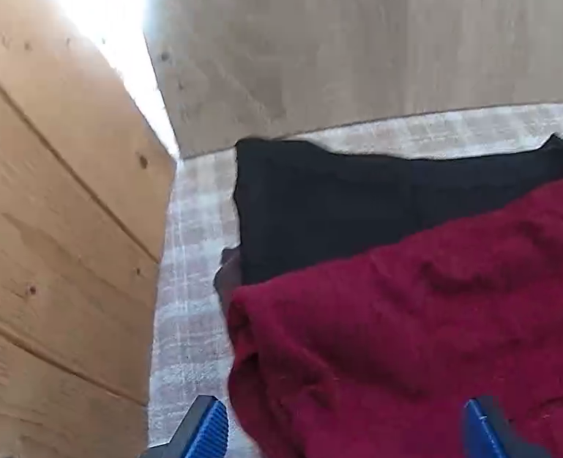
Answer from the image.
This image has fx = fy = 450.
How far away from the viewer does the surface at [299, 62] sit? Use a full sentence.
The range from the camera to the surface at [299, 62] is 305 mm.
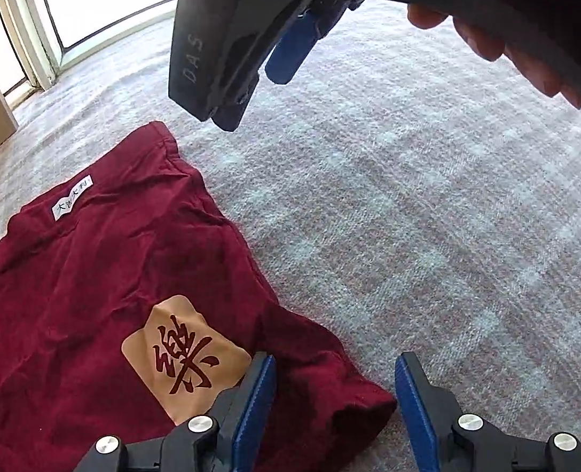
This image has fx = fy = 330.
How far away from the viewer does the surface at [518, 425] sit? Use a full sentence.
The range from the camera to the surface at [518, 425] is 99 mm.
